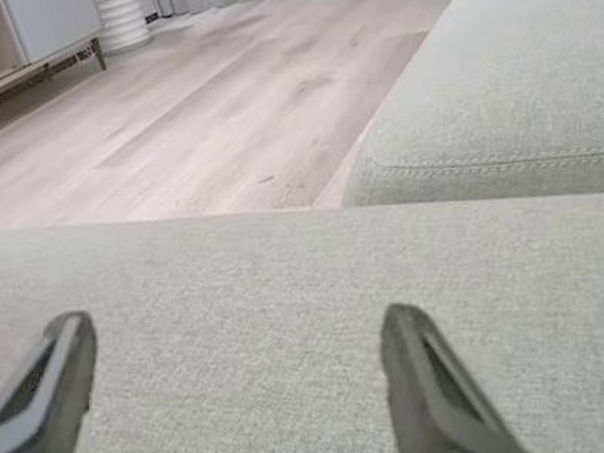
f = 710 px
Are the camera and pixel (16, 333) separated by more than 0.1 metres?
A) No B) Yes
B
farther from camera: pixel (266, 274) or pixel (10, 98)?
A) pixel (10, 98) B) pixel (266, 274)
A
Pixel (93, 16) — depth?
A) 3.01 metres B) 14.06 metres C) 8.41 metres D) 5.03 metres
A
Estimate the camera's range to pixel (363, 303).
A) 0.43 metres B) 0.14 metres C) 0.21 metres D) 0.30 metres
D
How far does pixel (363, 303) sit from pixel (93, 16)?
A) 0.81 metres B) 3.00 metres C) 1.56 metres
B
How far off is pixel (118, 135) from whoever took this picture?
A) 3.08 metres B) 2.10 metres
B
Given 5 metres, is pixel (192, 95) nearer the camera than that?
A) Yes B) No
A
